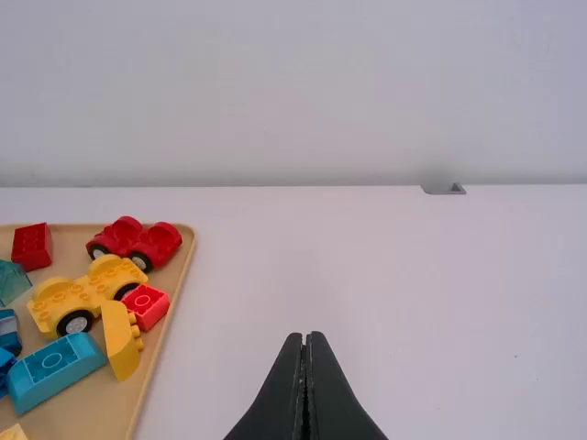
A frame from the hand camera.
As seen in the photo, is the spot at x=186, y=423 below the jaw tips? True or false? true
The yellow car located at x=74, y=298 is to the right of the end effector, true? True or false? false
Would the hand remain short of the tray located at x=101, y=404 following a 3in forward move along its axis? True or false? true
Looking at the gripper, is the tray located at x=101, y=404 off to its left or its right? left
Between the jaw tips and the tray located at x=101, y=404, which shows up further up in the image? the jaw tips
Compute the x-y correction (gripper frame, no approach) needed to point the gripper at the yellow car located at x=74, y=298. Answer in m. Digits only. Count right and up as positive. -0.210, -0.134
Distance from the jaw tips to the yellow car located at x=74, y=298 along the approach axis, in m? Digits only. 0.194
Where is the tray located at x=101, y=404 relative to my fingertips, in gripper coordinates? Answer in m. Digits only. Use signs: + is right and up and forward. -0.152, -0.168, 0.110
